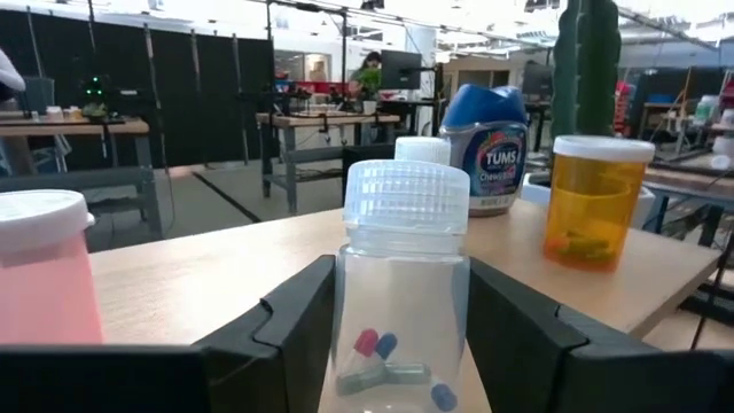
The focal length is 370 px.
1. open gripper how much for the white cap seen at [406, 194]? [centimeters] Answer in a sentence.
A grasp on the white cap seen at [406, 194] requires a jaw opening of about 1.8 cm.
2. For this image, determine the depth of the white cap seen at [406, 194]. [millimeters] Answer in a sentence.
The z-distance from the camera to the white cap seen at [406, 194] is 92 mm.
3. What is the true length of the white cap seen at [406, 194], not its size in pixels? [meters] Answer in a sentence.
At its longest, the white cap seen at [406, 194] measures roughly 0.032 m.
